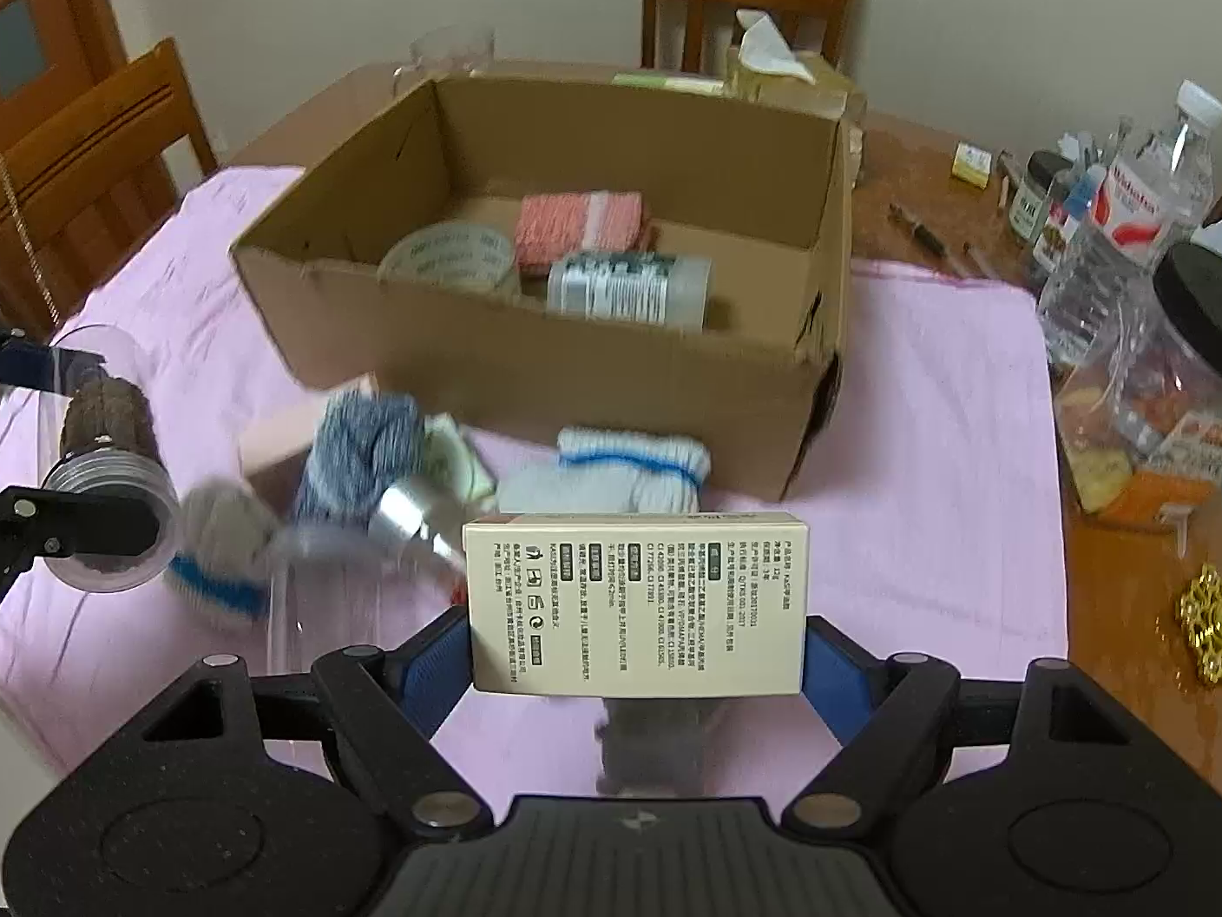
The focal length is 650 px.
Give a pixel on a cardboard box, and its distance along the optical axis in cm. x=522, y=364, 27 cm
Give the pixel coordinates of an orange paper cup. I don't see any orange paper cup in this image.
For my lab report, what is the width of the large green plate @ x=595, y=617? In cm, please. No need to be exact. No large green plate in view, so I can't say.
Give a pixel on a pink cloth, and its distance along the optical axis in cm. x=939, y=485, 32 cm
